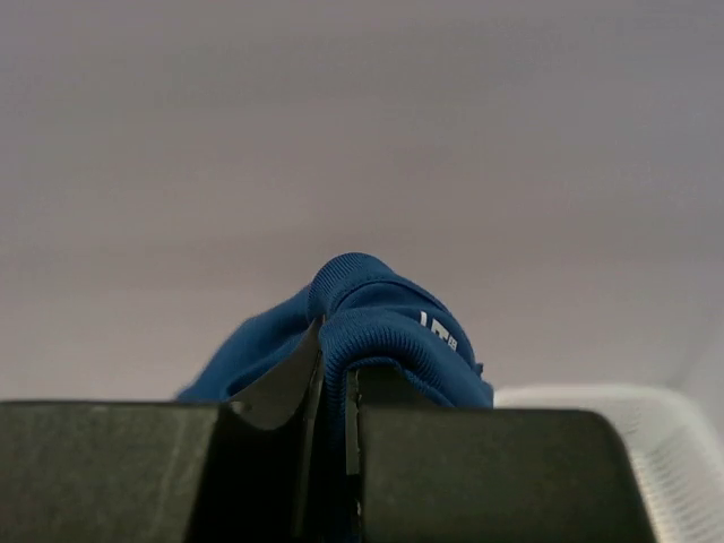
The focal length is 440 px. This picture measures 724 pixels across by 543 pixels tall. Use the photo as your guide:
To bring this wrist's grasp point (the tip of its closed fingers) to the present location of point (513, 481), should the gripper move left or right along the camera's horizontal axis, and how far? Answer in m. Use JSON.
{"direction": "right", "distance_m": 0.017}

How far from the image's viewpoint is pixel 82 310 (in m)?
0.544

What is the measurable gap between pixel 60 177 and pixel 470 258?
0.416 meters

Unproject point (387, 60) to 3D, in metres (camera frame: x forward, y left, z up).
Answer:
(0.347, -0.020, 0.171)

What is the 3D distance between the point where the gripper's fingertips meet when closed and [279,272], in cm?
35.4

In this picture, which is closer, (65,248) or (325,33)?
(325,33)

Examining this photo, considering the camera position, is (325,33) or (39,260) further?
(39,260)

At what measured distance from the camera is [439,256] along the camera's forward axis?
47.0 cm

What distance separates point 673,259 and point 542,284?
13.3 cm

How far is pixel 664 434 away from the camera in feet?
1.938

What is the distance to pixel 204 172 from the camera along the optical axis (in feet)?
1.363

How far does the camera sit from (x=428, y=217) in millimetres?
439

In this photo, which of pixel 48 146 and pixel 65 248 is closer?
pixel 48 146

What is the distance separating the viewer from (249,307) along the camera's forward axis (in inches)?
20.86

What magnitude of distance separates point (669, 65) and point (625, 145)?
0.066 meters

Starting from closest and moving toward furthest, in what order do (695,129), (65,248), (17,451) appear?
(17,451), (695,129), (65,248)

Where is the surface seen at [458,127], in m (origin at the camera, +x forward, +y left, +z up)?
(0.379, -0.083, 0.130)

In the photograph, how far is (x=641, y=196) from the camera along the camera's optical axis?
1.357 ft

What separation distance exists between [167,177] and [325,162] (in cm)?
15.3

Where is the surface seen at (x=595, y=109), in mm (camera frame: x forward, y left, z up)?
(364, -194, 140)

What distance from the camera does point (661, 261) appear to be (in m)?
0.462

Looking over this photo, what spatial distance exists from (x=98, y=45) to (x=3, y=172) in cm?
17.7

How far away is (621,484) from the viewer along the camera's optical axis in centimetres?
3.0

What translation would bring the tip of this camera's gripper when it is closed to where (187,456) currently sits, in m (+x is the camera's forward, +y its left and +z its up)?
(-0.116, 0.007, 0.003)

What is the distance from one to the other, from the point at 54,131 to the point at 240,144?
0.168 m

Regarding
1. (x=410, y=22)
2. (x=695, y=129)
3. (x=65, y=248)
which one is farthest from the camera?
(x=65, y=248)

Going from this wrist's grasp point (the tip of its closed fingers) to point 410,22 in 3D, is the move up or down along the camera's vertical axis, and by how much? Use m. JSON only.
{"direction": "up", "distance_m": 0.208}
